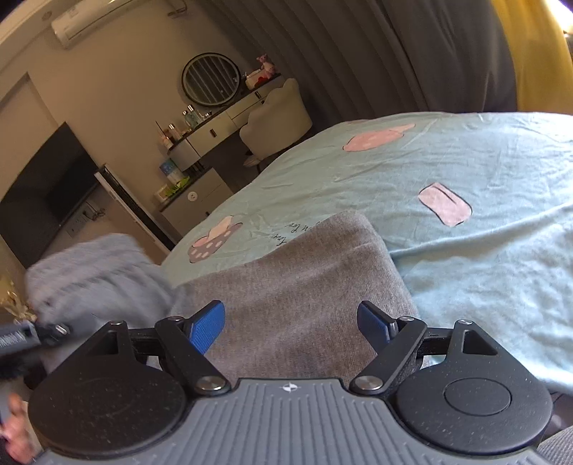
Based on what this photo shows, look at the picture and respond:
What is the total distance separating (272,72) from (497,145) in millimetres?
1724

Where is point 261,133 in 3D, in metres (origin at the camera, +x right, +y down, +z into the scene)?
(-0.159, -0.586, 1.326)

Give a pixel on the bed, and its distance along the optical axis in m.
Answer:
(483,250), 0.175 m

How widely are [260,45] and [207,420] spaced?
1902 millimetres

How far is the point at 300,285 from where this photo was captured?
0.802 feet

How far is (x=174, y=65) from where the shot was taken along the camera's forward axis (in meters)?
1.47

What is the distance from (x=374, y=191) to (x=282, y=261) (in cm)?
16.0

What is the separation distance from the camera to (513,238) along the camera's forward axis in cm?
16.1

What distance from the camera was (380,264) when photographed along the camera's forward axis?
0.681ft

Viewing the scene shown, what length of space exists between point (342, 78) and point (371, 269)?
1382mm

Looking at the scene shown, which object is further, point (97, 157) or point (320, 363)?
point (97, 157)

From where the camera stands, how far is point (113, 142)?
1410 millimetres

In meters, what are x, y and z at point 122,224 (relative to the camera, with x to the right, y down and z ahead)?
(-1.179, -0.139, 1.600)

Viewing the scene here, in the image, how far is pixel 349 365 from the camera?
16.5 cm

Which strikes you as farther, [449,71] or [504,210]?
[449,71]

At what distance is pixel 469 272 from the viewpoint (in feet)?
0.57

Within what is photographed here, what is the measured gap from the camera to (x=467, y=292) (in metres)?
0.16
